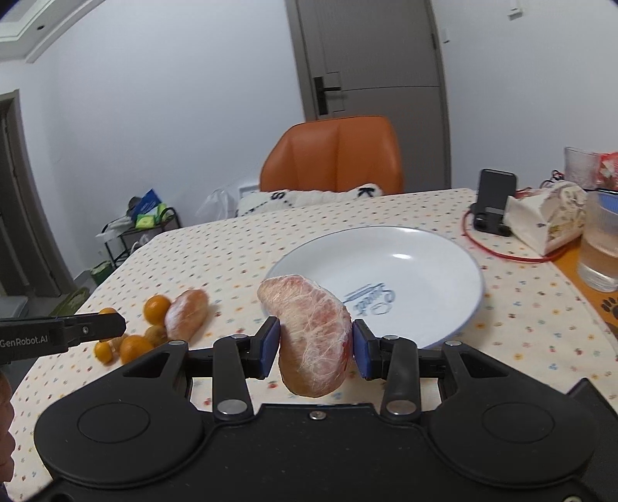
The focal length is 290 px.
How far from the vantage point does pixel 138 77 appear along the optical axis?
142.8 centimetres

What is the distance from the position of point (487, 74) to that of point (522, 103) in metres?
0.300

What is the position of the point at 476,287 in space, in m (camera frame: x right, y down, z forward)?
(0.137, 0.028, 0.223)

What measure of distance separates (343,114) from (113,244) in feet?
6.401

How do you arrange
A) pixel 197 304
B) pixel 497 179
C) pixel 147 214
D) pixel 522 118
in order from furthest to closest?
pixel 147 214 > pixel 522 118 > pixel 497 179 > pixel 197 304

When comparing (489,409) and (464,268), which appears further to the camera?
(464,268)

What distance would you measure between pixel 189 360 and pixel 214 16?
203.8 centimetres

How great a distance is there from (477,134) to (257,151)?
1.302m

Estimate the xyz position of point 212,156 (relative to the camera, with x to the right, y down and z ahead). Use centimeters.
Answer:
(-69.6, -64.5, 172.8)

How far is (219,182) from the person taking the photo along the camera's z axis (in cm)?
181.2

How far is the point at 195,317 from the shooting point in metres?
0.286

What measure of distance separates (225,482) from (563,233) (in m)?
0.411

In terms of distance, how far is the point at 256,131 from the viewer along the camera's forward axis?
5.425ft

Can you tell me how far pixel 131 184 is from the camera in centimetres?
180.2

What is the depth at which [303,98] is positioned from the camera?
1544mm

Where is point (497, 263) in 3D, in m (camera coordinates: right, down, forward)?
(0.219, 0.011, 0.305)

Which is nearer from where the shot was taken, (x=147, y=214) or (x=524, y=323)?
(x=524, y=323)

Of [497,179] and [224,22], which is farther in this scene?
[224,22]

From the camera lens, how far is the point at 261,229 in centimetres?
51.7

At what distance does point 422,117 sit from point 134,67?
1.989 meters

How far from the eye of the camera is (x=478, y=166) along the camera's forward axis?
1.322m

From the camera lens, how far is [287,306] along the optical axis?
0.150 metres

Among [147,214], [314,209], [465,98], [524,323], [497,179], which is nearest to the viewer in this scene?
[524,323]
